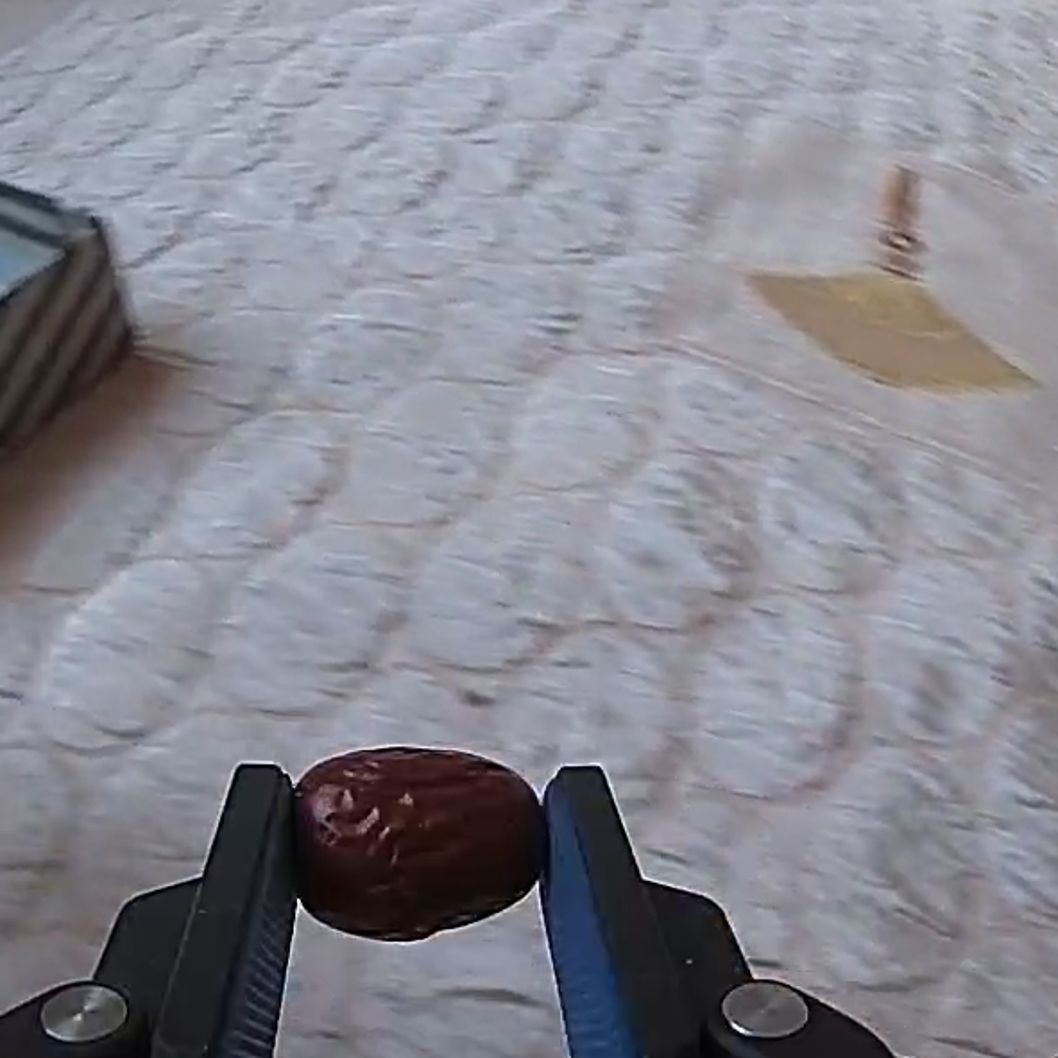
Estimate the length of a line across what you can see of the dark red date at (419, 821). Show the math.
Actual size ≈ 2.0 cm
Endpoints: (419, 749), (419, 937)
Apparent size = 937 - 749 = 188 px
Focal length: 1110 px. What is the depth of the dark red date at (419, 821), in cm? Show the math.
Depth = focal length · actual size / apparent size = 1110 · 2.0 / 188 = 11.8 cm
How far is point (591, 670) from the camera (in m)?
0.190
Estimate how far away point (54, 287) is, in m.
0.223
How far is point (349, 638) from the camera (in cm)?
19.8
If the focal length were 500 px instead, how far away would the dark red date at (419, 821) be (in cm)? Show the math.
Depth = focal length · actual size / apparent size = 500 · 2.0 / 188 = 5.3 cm
